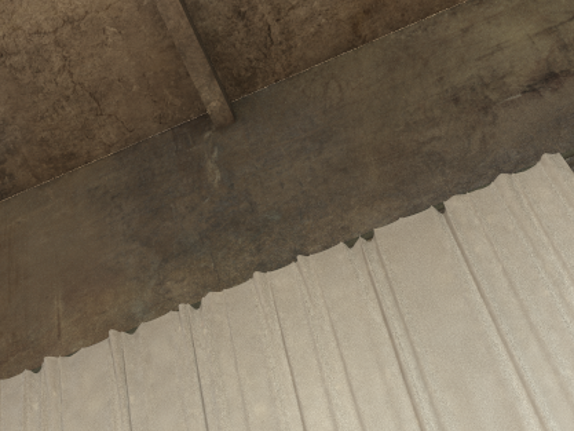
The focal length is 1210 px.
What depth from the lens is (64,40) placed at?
36.8 ft

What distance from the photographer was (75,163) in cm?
1189

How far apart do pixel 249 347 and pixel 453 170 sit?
2284mm

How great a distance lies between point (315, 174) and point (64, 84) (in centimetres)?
262

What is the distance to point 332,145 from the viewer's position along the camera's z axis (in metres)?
10.6

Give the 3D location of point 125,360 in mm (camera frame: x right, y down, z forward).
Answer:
(-1218, 1082, 9122)

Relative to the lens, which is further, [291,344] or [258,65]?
[258,65]

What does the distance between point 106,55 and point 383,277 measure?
3.85m

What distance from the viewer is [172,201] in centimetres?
1088

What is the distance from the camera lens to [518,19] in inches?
436

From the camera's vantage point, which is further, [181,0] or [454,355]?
[181,0]

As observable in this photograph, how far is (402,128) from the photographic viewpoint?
34.3ft

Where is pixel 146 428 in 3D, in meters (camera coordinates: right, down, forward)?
(-0.99, 1.49, 8.44)

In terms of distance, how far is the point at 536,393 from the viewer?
24.2ft

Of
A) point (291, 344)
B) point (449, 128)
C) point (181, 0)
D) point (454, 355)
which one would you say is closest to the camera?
point (454, 355)

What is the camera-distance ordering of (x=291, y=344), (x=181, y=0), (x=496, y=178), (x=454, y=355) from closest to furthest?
(x=454, y=355) < (x=291, y=344) < (x=496, y=178) < (x=181, y=0)

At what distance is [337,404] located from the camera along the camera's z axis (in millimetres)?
7967

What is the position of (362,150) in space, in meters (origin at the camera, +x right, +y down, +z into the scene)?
(0.63, -0.52, 10.41)

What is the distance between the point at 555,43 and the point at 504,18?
28.6 inches

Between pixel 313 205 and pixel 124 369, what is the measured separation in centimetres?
213

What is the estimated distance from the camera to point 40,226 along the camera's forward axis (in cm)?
1137

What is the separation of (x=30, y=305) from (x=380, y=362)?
3672 mm

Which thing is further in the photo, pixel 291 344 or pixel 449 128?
pixel 449 128
